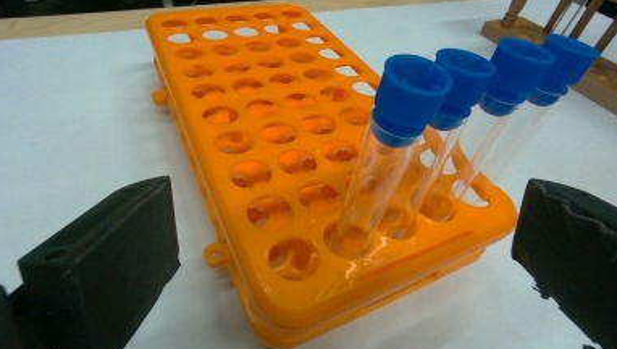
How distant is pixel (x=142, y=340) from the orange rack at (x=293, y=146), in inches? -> Estimated: 4.2 inches.
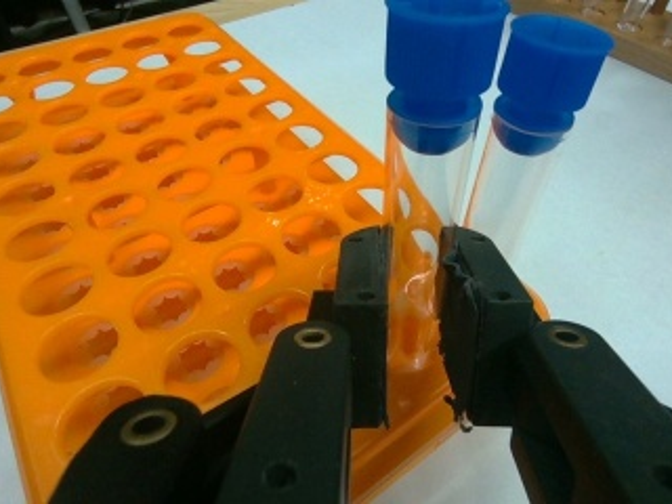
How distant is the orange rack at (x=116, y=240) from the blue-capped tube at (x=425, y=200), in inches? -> Estimated: 4.2 inches.
